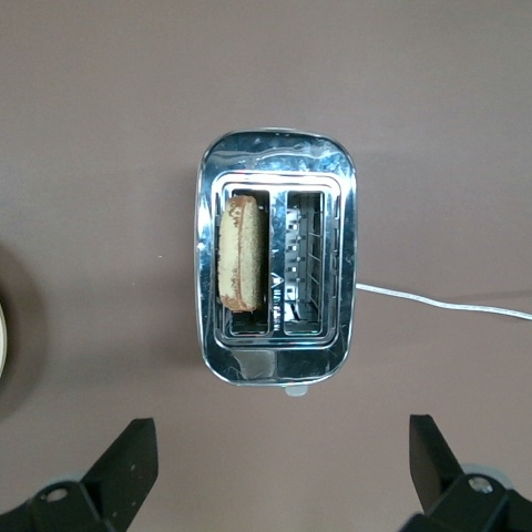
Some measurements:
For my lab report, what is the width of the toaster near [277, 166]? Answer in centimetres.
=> Roughly 15.5 centimetres.
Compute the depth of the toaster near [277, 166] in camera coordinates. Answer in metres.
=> Roughly 0.399 metres.
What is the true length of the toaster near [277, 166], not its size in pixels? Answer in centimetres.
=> Roughly 24.7 centimetres.
